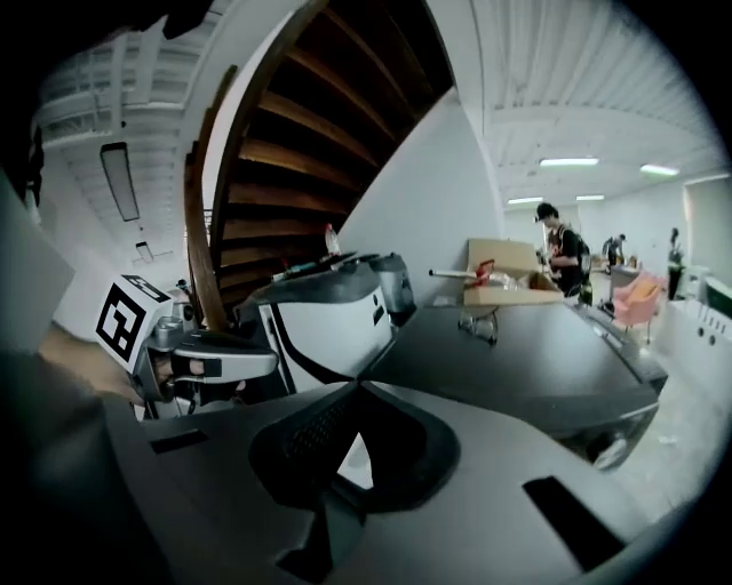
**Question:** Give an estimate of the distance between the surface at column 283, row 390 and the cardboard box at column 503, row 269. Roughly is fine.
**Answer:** 1.67 metres

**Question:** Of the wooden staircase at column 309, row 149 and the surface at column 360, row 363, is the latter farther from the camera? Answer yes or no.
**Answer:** no

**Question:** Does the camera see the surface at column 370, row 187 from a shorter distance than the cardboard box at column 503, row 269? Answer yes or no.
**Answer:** no

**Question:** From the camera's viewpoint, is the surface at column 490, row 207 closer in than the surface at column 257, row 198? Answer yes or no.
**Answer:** no

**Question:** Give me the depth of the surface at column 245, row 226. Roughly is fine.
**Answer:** 1.09 metres

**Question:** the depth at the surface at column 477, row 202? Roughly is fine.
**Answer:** 1.22 metres

